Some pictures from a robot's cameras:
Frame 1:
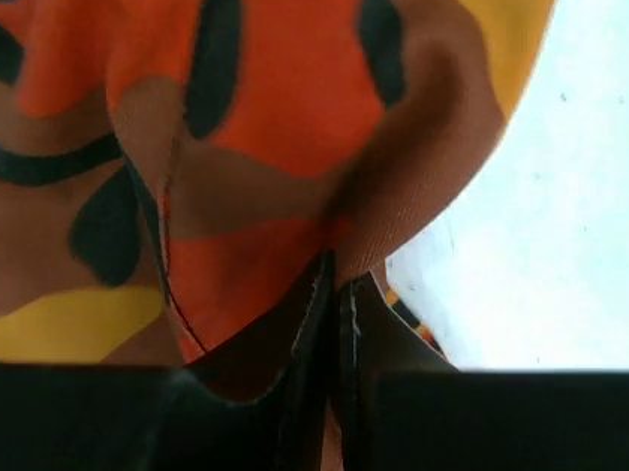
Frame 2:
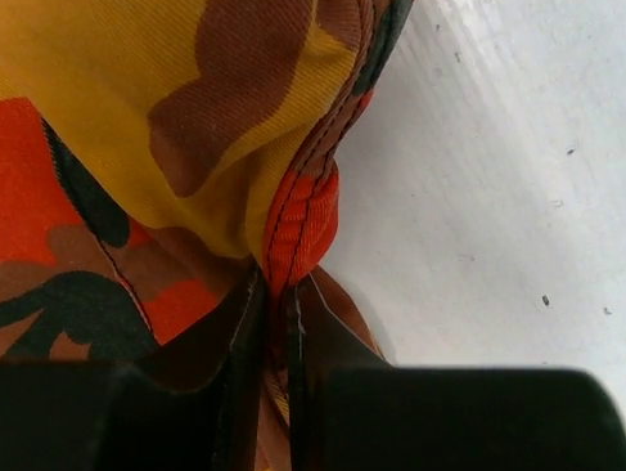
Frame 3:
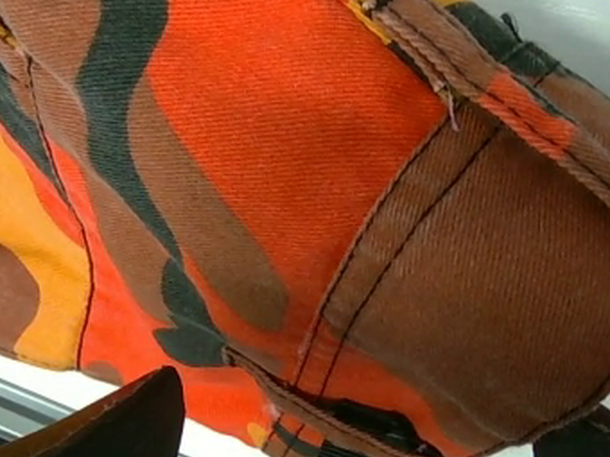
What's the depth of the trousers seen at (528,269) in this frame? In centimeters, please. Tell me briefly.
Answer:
The trousers seen at (528,269) sit 10.3 cm from the camera.
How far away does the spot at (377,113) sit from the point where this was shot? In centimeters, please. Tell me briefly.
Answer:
The depth at the spot at (377,113) is 10.8 cm.
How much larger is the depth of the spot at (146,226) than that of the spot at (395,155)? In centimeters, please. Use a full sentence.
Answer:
The additional distance from the camera to the spot at (146,226), beyond the spot at (395,155), is 3.2 cm.
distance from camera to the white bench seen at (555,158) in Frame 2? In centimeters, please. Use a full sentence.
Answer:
The white bench seen at (555,158) in Frame 2 sits 14.1 cm from the camera.
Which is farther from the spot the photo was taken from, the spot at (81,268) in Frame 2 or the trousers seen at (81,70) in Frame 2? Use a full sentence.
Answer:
Seen from the camera, of the spot at (81,268) in Frame 2 and the trousers seen at (81,70) in Frame 2 the further one is the spot at (81,268) in Frame 2.
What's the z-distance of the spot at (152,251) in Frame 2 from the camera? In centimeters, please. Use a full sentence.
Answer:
Seen from the camera, the spot at (152,251) in Frame 2 lies at a depth of 15.1 cm.
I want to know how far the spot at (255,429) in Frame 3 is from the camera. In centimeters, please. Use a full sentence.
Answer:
From where the picture was taken, the spot at (255,429) in Frame 3 is about 19.9 cm away.
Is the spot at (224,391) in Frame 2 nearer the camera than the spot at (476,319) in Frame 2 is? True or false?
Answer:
true
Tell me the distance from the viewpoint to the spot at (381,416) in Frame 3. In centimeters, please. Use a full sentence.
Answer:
The spot at (381,416) in Frame 3 sits 14.3 cm from the camera.
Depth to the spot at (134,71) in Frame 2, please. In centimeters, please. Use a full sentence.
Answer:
From where the picture was taken, the spot at (134,71) in Frame 2 is about 10.1 cm away.
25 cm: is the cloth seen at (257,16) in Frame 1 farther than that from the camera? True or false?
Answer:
false
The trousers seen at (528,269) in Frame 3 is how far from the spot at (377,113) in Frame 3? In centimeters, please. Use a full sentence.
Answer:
The spot at (377,113) in Frame 3 and the trousers seen at (528,269) in Frame 3 sit about 3.3 cm from each other.
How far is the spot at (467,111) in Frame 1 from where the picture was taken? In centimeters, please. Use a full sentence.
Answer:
Along the camera's viewing axis, the spot at (467,111) in Frame 1 is 12.9 cm out.
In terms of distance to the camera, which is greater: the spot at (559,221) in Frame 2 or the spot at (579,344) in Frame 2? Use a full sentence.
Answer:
Comparing the spot at (559,221) in Frame 2 with the spot at (579,344) in Frame 2, the object at greater depth is the spot at (579,344) in Frame 2.
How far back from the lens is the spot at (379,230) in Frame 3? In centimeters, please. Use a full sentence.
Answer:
Looking through the camera, the spot at (379,230) in Frame 3 is about 11.0 cm away.
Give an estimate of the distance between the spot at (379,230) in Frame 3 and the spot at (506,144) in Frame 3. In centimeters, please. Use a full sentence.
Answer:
The spot at (379,230) in Frame 3 and the spot at (506,144) in Frame 3 are 2.3 cm apart.
